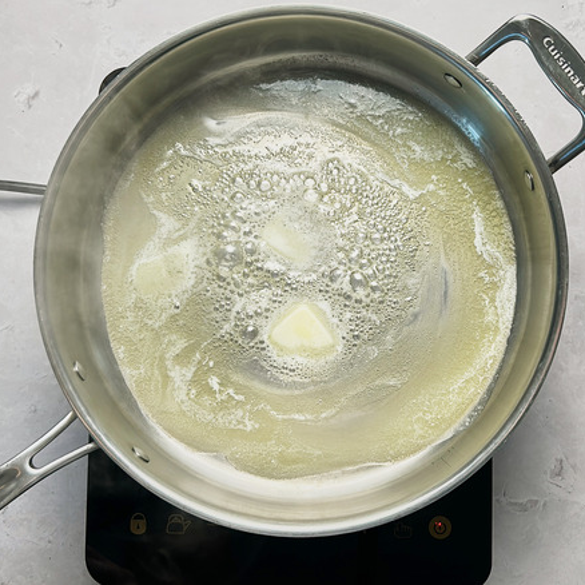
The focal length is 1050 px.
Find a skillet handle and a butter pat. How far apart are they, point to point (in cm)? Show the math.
Skillet handle: pixel (560, 76), depth ≈ 57.8 cm
Butter pat: pixel (303, 333), depth ≈ 59.0 cm
Difference across the image ≈ 20.0 cm
Depth difference = 59.0 − 57.8 = 1.2 cm
Distance = √(difference across the image² + depth difference²) = √(20.0² + 1.2²) = 20.0 cm
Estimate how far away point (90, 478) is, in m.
0.63
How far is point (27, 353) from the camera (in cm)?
66.1
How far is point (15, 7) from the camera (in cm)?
67.6
